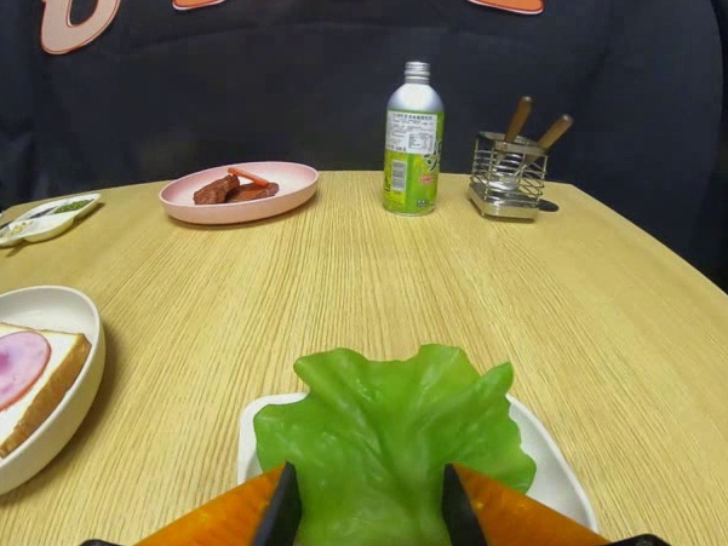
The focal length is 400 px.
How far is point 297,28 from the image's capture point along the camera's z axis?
572 mm

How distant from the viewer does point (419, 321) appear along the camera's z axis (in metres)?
0.259

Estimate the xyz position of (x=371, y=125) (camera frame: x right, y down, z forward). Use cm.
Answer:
(1.2, -30.7, 67.3)

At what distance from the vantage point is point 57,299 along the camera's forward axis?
9.05 inches

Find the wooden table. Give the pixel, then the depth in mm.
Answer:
[337, 283], 308 mm

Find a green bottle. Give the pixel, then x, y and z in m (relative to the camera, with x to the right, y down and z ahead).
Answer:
[414,142], at (0.053, -0.161, 0.400)

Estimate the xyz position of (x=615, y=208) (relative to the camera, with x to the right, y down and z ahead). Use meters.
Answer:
(0.498, -0.161, 0.671)

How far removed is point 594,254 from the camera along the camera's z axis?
0.373 m

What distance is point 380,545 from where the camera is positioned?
0.105 m

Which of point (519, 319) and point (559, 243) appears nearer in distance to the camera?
point (519, 319)

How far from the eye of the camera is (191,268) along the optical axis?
337mm

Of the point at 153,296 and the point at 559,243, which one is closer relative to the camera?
the point at 153,296

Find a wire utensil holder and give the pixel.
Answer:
(506, 172)

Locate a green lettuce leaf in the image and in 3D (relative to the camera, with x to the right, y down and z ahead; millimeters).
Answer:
(380, 453), at (6, 79, 138)

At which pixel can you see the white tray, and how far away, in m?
[562, 477], 0.124 m

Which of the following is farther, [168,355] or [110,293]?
[110,293]

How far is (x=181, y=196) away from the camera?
505 mm

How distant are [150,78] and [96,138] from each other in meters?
0.210

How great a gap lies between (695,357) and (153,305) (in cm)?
41.3

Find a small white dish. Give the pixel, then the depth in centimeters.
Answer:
(44,218), 46.3 centimeters

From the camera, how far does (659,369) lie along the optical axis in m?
0.199

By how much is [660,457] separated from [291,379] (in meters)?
0.205

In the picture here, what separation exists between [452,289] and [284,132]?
1.788 feet
